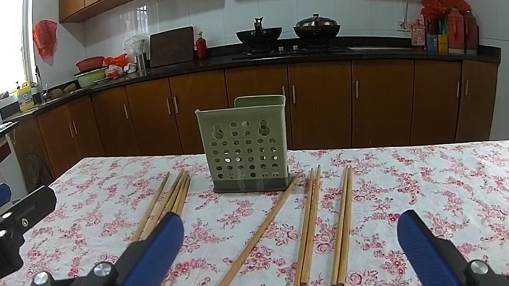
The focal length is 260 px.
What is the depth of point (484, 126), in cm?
158.8
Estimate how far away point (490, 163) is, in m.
0.435
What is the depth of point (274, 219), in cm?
35.1
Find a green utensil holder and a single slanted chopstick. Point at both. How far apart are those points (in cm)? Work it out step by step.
Green utensil holder: pixel (242, 143), depth ≈ 38.7 cm
Single slanted chopstick: pixel (257, 238), depth ≈ 31.4 cm
Offset across the image ≈ 12.5 cm
Depth offset = 38.7 - 31.4 = 7.3 cm
Total distance = sqrt(offset across the image^2 + depth offset^2) = sqrt(12.5^2 + 7.3^2) = 14.5 cm
